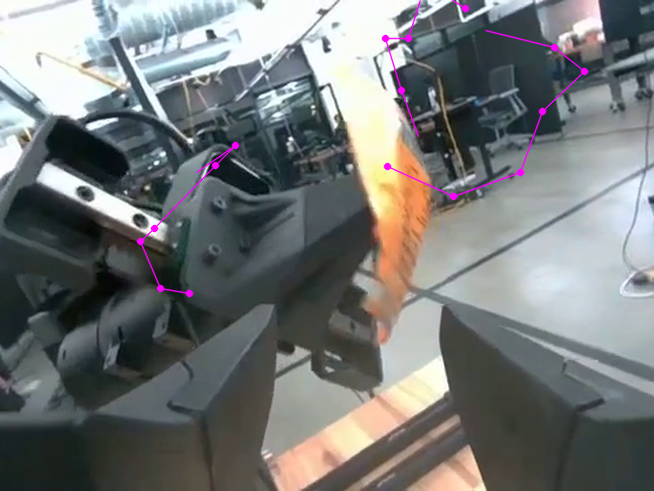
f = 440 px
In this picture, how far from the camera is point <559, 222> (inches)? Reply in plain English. In camera coordinates, point <559, 222> has a depth of 126.1 inches.
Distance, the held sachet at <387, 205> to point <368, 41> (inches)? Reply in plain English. Measured point to point, the held sachet at <387, 205> and point <368, 41> are 220.3 inches apart.
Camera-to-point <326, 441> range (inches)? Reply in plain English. The photo places point <326, 441> at a depth of 25.5 inches.
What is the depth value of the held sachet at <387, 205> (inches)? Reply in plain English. Seen from the camera, the held sachet at <387, 205> lies at a depth of 5.0 inches.
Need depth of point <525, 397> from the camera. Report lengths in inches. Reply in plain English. Relative to the camera, point <525, 397> sits at a depth of 2.8 inches.
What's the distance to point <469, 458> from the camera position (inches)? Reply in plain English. Looking through the camera, point <469, 458> is about 20.9 inches away.
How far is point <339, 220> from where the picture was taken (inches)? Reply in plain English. From where the picture was taken, point <339, 220> is about 5.9 inches away.
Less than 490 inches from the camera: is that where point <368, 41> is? Yes.
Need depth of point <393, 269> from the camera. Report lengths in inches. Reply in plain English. Measured from the camera, point <393, 269> is 5.1 inches away.
